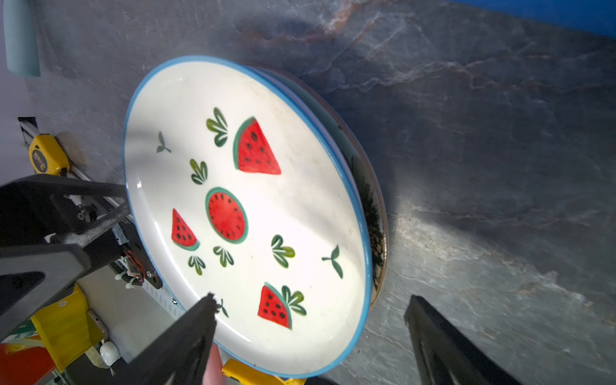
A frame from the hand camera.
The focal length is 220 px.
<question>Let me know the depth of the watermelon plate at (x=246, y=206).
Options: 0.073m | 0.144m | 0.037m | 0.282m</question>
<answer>0.144m</answer>
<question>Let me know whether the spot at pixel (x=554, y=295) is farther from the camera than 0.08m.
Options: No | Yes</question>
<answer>Yes</answer>
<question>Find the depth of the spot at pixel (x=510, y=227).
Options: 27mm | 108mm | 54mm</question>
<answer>108mm</answer>
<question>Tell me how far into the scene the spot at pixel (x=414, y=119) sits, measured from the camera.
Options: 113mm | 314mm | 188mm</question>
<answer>113mm</answer>
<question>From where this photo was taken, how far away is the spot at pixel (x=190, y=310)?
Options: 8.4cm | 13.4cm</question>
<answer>8.4cm</answer>
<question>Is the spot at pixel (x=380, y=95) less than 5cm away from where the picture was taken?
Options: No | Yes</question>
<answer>No</answer>
